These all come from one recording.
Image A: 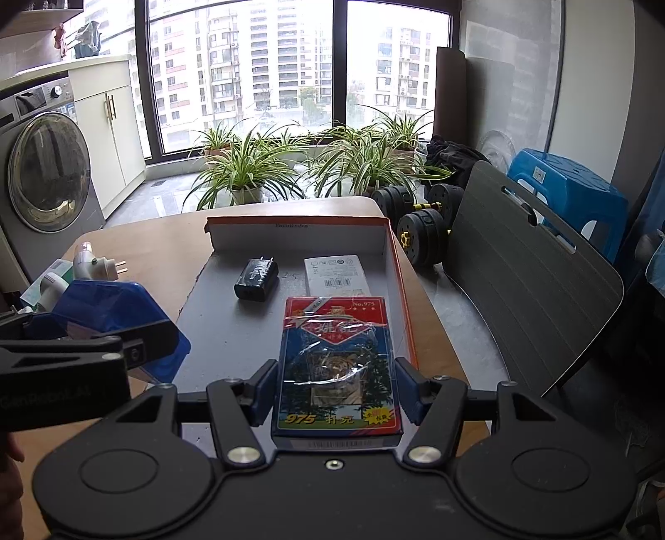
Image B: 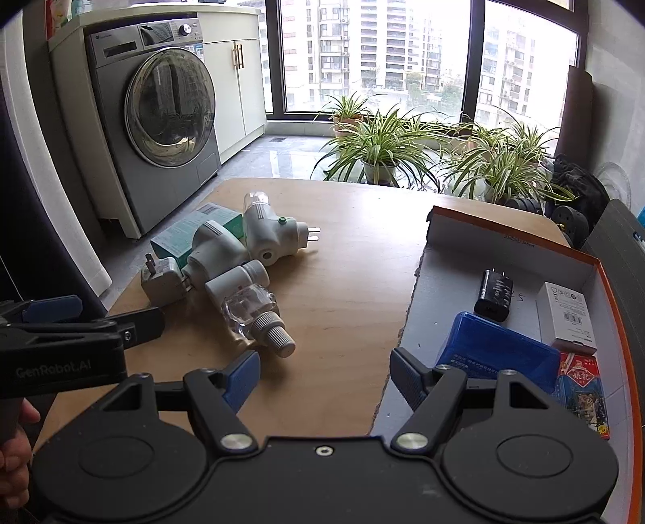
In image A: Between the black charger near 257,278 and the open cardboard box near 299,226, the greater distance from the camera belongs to the open cardboard box.
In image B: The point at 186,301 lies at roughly 28.9 centimetres from the camera.
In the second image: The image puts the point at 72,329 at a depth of 9.6 centimetres.
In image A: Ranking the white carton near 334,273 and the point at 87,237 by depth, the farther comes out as the point at 87,237.
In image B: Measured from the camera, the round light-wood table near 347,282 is 30.2 centimetres away.
